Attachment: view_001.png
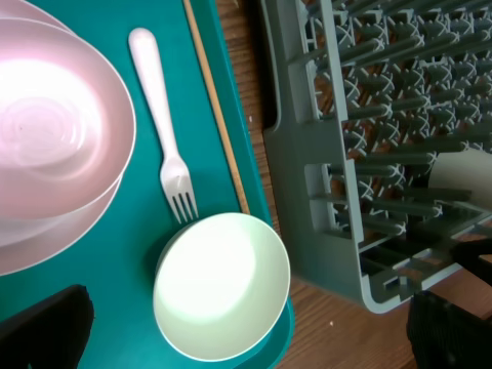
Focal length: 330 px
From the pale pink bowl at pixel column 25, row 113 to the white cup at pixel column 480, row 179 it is 17.0 inches.
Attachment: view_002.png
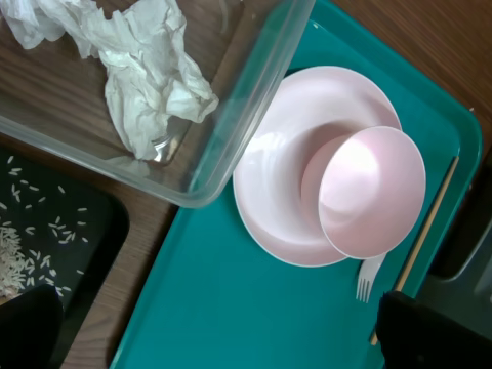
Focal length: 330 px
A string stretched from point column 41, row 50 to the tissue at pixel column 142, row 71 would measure 2.9 inches.
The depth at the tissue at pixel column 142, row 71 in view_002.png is 9.8 inches.
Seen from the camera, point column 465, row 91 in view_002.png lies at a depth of 15.9 inches.
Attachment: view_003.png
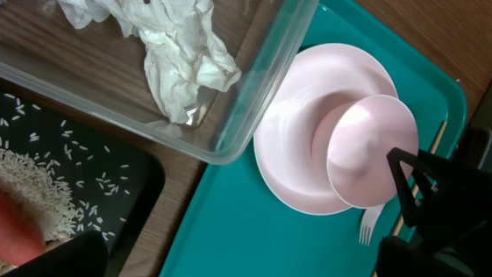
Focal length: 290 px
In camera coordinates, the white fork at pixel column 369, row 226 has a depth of 14.3 inches.
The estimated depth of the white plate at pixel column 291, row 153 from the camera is 12.4 inches.
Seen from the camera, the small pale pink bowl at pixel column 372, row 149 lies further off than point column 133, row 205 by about 3.1 inches.
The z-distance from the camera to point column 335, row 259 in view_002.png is 13.3 inches.
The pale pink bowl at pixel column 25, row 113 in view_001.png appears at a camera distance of 9.4 inches.
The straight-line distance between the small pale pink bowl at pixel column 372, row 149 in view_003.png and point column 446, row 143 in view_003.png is 5.0 inches.
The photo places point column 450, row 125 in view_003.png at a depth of 15.3 inches.
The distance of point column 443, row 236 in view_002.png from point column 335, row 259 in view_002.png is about 6.1 inches.
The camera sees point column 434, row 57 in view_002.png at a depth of 14.8 inches.
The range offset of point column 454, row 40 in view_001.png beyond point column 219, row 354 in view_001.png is 5.5 inches.
